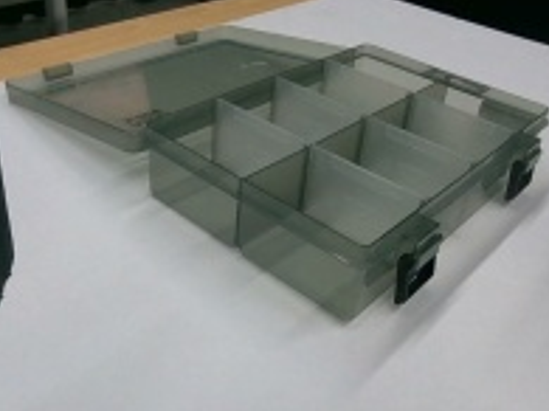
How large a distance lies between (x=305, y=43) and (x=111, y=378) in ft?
1.122

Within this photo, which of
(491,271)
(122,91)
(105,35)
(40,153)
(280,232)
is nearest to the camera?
(280,232)

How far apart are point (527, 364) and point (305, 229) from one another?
0.342 ft

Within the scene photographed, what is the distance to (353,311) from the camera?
0.251 m

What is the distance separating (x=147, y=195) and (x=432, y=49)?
13.13 inches

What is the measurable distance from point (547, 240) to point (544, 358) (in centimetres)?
8.8

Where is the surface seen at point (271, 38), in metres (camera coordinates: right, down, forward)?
(-0.003, -0.140, 0.505)

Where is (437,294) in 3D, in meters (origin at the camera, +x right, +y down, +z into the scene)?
(0.073, 0.039, 0.278)

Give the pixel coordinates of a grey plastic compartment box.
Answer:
[339, 159]

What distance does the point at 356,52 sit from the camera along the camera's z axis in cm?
40.7

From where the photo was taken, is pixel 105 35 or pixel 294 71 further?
pixel 105 35

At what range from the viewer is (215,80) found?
0.428m

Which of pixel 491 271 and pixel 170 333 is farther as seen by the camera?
pixel 491 271

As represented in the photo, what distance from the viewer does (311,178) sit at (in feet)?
0.973

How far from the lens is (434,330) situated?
25.9cm

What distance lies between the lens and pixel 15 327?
0.236 m

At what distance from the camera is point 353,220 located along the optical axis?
0.291m

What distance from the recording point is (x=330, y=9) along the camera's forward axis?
0.616 m
